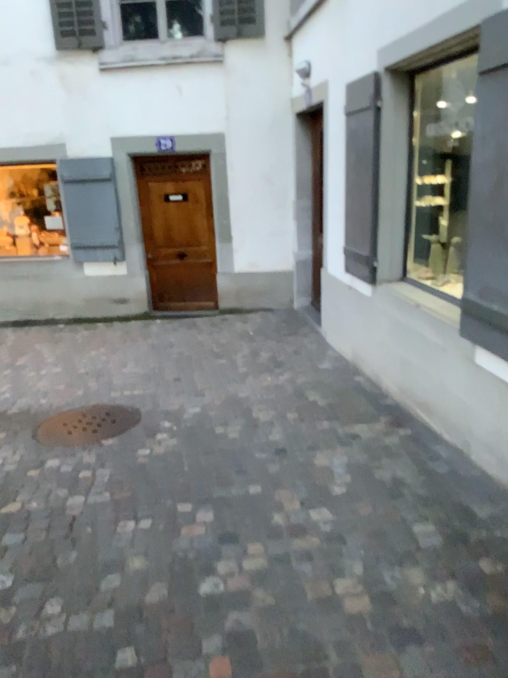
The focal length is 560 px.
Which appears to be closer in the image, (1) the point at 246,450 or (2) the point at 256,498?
(2) the point at 256,498

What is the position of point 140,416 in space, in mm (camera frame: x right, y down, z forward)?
(-809, 605, 4004)

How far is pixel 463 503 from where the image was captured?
8.29ft

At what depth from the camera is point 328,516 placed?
8.27 ft

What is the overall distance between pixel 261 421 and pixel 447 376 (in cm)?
126

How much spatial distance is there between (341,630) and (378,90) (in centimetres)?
328

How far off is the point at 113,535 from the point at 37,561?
332 mm

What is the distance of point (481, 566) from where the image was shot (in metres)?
2.08

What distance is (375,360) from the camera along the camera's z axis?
166 inches

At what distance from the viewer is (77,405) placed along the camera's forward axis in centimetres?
434

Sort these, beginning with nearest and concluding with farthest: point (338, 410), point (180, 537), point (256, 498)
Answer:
1. point (180, 537)
2. point (256, 498)
3. point (338, 410)

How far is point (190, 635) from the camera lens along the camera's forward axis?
6.22 feet

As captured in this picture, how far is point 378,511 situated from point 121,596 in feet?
3.80

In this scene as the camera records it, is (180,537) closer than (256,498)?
Yes

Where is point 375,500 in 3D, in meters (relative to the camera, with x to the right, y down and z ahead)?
(0.58, 0.79, 2.62)

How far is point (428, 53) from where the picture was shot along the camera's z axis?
10.2 ft

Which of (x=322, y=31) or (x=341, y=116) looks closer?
(x=341, y=116)

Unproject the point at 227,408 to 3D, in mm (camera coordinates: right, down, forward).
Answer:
(-182, 548, 4008)

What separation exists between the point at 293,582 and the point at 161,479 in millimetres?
1138

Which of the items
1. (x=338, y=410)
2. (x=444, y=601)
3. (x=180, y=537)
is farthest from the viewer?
(x=338, y=410)

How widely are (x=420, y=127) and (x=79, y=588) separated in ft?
11.4

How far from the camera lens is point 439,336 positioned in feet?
10.3

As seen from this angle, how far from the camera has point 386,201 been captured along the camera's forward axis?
3873mm
